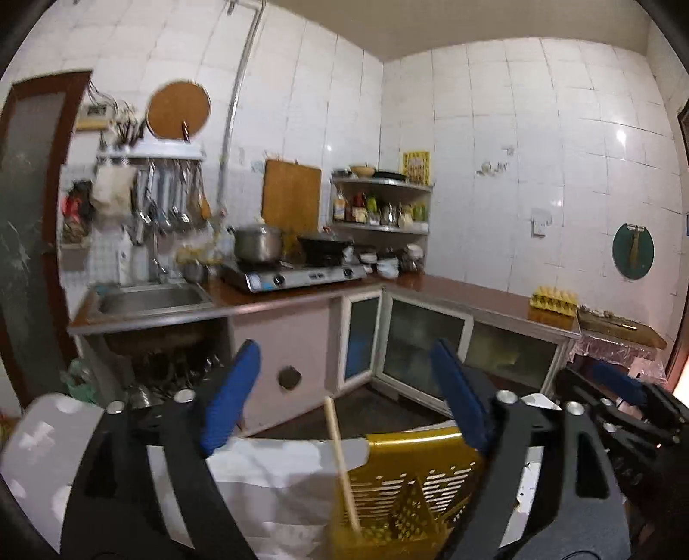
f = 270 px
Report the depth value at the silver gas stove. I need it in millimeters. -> ~1170 millimeters
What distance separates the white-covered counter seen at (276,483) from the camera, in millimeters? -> ~258 millimeters
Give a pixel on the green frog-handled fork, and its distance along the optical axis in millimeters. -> green frog-handled fork not found
